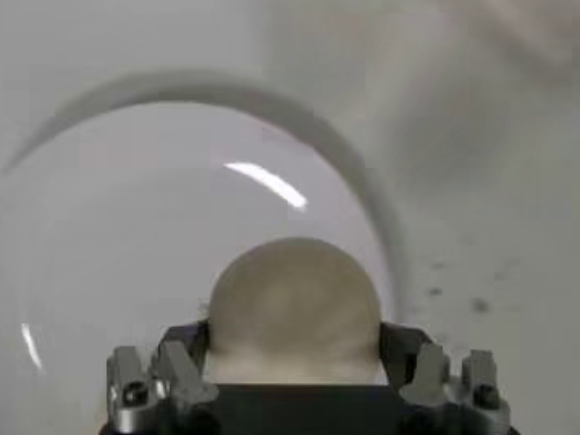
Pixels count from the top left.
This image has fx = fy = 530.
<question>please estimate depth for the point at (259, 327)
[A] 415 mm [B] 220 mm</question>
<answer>[B]</answer>
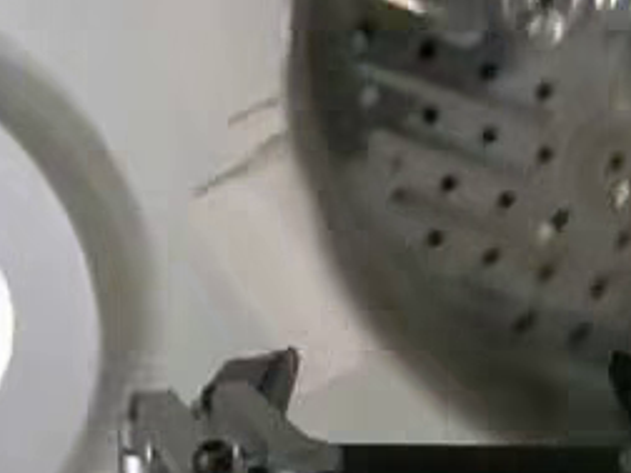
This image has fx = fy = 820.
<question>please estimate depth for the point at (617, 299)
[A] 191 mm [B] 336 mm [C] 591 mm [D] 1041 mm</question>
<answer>[B]</answer>
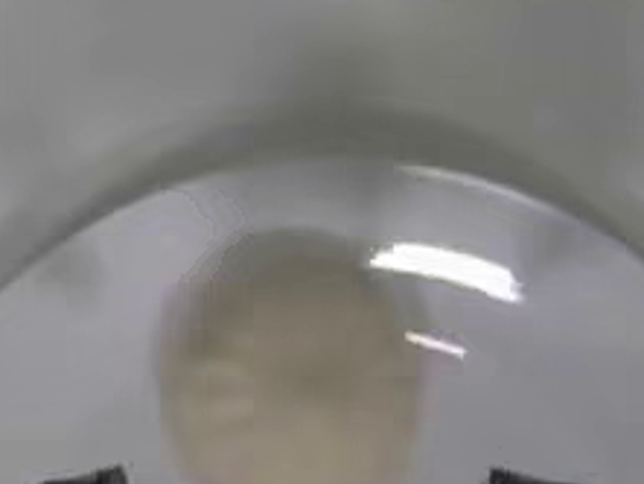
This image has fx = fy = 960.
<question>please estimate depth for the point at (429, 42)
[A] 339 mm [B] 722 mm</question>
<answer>[A]</answer>
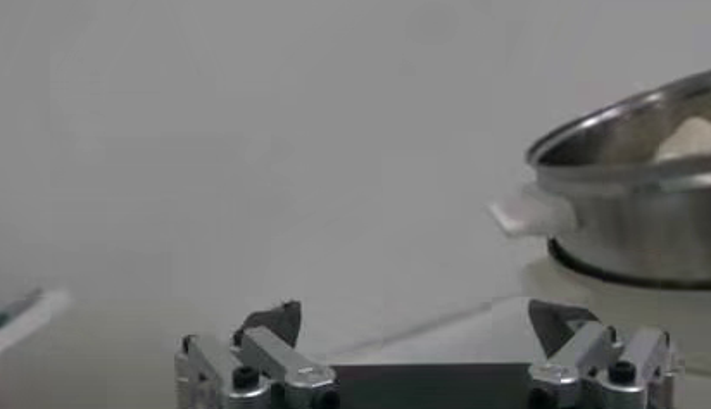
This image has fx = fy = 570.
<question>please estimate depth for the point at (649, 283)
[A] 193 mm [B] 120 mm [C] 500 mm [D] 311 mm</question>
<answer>[D]</answer>
